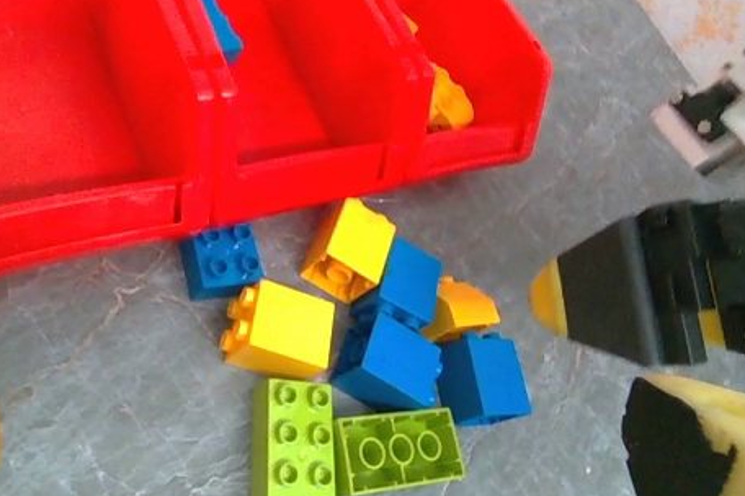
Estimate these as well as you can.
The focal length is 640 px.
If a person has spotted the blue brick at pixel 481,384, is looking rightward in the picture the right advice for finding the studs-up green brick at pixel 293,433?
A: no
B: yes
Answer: A
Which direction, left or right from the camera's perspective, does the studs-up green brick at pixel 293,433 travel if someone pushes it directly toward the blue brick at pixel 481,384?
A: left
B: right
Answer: B
